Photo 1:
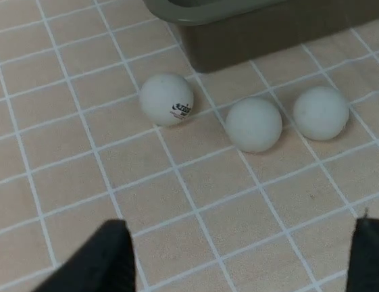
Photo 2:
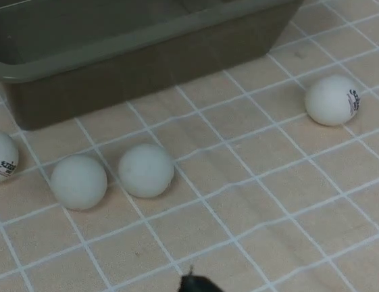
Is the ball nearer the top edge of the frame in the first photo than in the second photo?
yes
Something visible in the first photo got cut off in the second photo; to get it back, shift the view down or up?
down
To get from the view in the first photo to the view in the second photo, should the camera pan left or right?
right
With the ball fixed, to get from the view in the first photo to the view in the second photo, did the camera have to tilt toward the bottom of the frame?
no
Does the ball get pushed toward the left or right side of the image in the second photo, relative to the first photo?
left
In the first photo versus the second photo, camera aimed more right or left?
left
